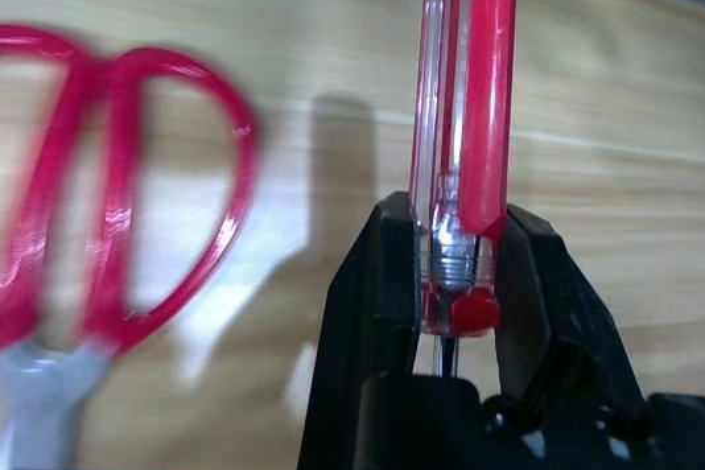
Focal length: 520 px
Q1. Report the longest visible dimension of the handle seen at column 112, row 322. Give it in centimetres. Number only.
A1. 8.1

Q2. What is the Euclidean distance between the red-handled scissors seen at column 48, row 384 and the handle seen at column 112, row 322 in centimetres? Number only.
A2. 1.9

